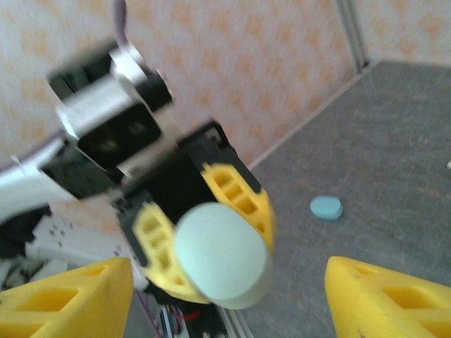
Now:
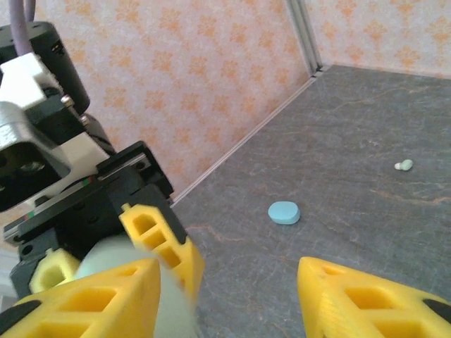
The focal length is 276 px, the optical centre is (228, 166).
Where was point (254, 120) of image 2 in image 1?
[297, 117]
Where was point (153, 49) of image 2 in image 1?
[203, 48]
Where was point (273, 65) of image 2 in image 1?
[318, 62]
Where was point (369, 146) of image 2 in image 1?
[419, 144]
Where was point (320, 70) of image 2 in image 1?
[368, 65]
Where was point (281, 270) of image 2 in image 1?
[322, 263]
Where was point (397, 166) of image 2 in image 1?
[449, 165]
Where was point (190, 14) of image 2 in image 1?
[238, 14]
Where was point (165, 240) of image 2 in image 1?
moved
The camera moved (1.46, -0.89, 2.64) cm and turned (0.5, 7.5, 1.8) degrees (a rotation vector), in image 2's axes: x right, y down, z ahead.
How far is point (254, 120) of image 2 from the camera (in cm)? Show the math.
In image 1: (297, 117)
Lens distortion: small
Corrected for the turn = (297, 117) rotated by (-0.5, -7.5, -1.8) degrees = (258, 119)
Shift in x = 258 - 254 = 4 px, too small to triangulate
Depth by eye ~ 86.9 cm
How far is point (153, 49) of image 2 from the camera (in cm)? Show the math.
In image 1: (203, 48)
Lens distortion: small
Corrected for the turn = (203, 48) rotated by (-0.5, -7.5, -1.8) degrees = (162, 50)
Shift in x = 162 - 153 = 9 px, too small to triangulate
Depth by eye ~ 64.3 cm
